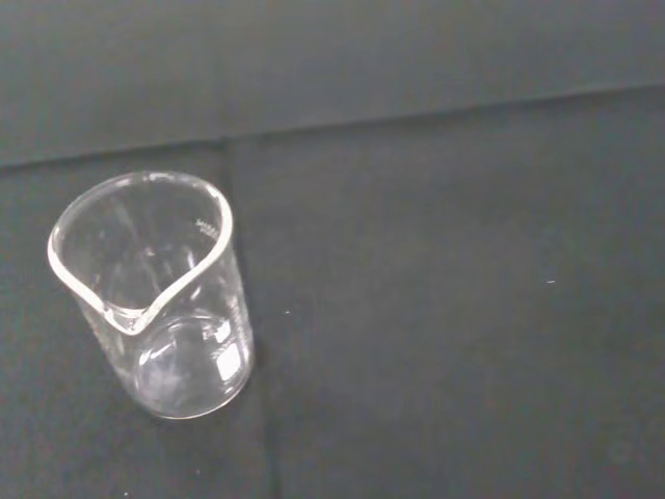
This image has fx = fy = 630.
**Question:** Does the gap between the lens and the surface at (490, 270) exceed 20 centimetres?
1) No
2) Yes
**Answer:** 2

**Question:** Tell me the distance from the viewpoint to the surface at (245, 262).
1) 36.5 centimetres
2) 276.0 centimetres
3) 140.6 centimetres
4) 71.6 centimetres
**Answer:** 1

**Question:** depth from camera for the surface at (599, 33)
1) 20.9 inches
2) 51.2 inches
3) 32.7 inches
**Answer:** 1

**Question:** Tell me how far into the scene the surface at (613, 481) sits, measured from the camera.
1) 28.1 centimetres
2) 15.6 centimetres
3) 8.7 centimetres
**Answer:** 1

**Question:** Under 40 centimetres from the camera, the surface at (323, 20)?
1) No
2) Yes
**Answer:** 1

